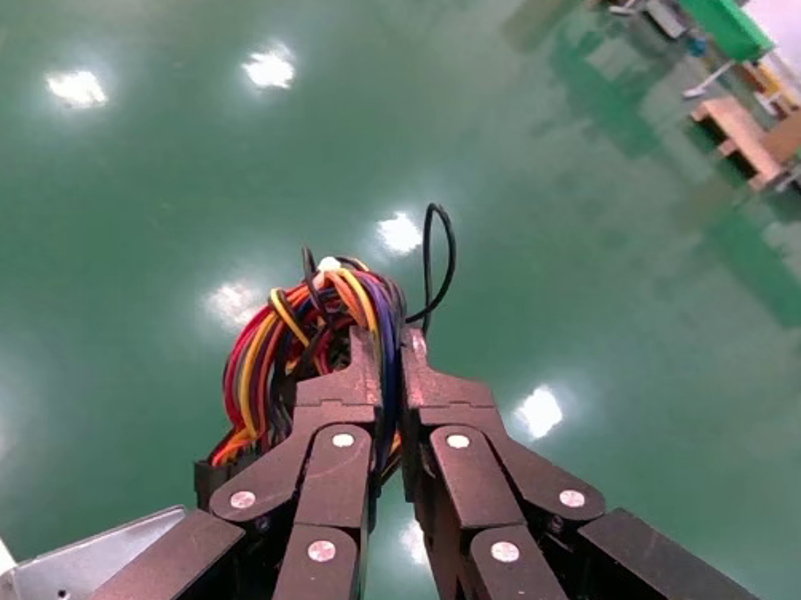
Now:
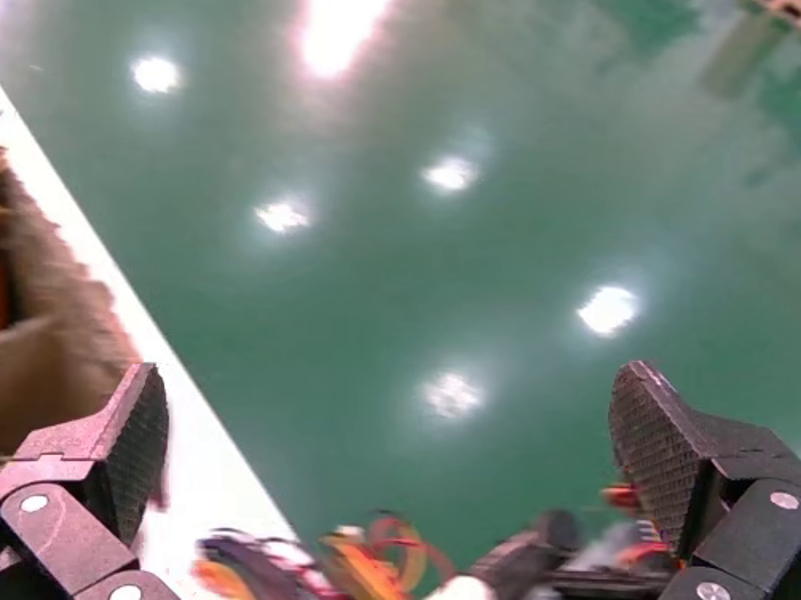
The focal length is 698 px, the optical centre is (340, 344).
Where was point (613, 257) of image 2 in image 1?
[397, 193]
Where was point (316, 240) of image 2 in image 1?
[102, 132]
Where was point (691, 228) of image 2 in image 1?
[471, 174]
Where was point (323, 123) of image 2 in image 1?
[112, 6]
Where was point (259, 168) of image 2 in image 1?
[35, 42]
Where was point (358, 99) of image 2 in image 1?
out of view
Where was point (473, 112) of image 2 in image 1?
[282, 19]
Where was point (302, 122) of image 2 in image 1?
[87, 0]
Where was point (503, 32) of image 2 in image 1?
out of view
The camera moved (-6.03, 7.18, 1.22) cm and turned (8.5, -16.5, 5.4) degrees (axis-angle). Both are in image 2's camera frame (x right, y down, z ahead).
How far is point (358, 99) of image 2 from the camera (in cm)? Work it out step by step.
Same point in image 1: out of view, so can't triangulate
Depth by eye ≈ 251.7 cm
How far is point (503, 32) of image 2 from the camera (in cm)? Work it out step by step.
Same point in image 1: out of view, so can't triangulate
Depth by eye ≈ 328.7 cm
